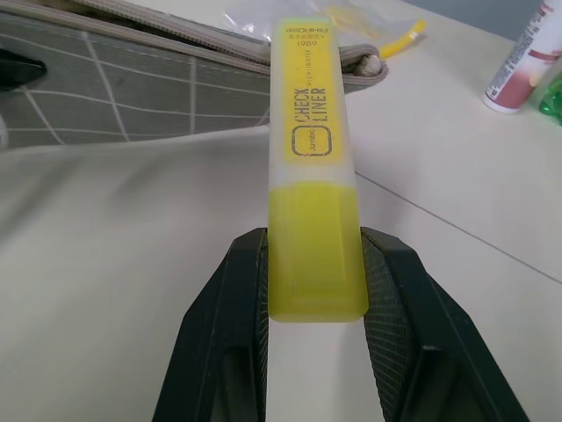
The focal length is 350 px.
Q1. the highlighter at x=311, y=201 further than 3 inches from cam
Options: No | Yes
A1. Yes

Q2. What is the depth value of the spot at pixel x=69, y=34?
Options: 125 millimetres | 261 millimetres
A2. 125 millimetres

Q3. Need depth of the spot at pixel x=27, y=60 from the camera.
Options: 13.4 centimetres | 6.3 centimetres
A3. 13.4 centimetres

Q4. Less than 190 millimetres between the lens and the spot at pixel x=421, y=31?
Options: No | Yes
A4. No

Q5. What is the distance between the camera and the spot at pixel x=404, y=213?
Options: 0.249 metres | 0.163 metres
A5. 0.249 metres

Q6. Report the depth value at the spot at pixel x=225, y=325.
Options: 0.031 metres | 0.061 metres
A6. 0.061 metres

